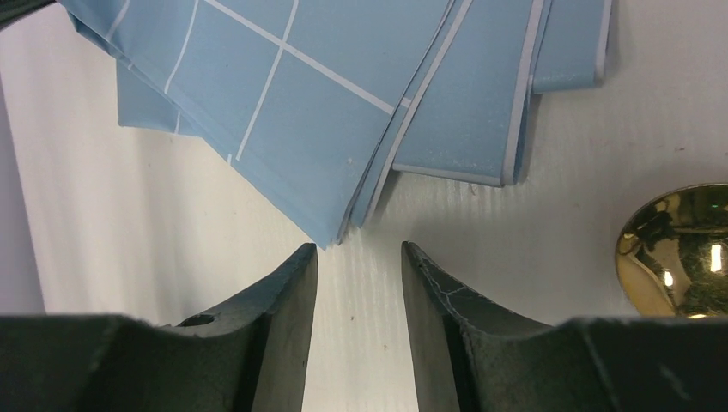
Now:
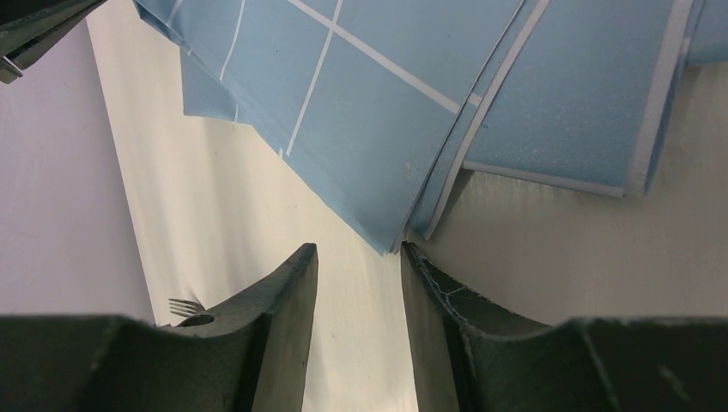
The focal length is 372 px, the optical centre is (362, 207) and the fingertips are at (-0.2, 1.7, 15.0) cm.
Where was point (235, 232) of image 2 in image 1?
[167, 246]
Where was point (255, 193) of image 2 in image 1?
[192, 204]
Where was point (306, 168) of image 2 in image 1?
[256, 171]
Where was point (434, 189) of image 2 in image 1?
[371, 182]
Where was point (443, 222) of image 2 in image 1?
[375, 216]
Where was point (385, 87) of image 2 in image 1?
[332, 95]
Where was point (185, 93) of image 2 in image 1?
[120, 104]
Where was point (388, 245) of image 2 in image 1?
[332, 238]
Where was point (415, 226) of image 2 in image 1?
[354, 219]
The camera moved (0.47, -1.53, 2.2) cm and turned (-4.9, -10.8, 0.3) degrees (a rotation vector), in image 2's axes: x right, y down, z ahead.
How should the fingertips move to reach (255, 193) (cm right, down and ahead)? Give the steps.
Same point in image 1: (192, 204)
Lens distortion: small
Corrected for the turn = (192, 204) rotated by (4.9, 10.8, -0.3) degrees = (270, 174)
Parallax in y = 174 − 193 = -19 px
Pixels from centre = 174 − 207 = -33 px
Depth = (focal length × move down − pixels from centre × move ahead) / parallax = (372 × (-1.53) − (-33) × 2.2) / (-19) = (-569.16 − (-72.6)) / (-19) = -496.56 / (-19) = 26.1 cm
Right of the camera = (x − centre x) × depth / focal length = (255 − 362) × 26.1 / 372 = -7.5 cm
Down from the camera = (y − centre y) × depth / focal length = (193 − 207) × 26.1 / 372 = -1.0 cm
Offset = (right, down, depth) − fingertips = (-7.5, -1.0, 26.1) − (-0.2, 1.7, 15.0) = (-7.3, -2.7, 11.1) cm
Between the fingers? no
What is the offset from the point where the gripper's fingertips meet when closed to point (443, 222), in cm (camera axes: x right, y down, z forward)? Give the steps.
Same point in image 1: (375, 216)
Lens distortion: small
Corrected for the turn = (375, 216) rotated by (4.9, 10.8, -0.3) degrees = (447, 184)
Parallax in y = 184 − 222 = -38 px
Pixels from centre = 184 − 207 = -23 px
Depth = (focal length × move down − pixels from centre × move ahead) / parallax = (372 × (-1.53) − (-23) × 2.2) / (-38) = (-569.16 − (-50.6)) / (-38) = -518.56 / (-38) = 13.6 cm
Right of the camera = (x − centre x) × depth / focal length = (443 − 362) × 13.6 / 372 = 3.0 cm
Down from the camera = (y − centre y) × depth / focal length = (222 − 207) × 13.6 / 372 = 0.5 cm
Offset = (right, down, depth) − fingertips = (3.0, 0.5, 13.6) − (-0.2, 1.7, 15.0) = (3.2, -1.2, -1.4) cm
Between the fingers? maybe
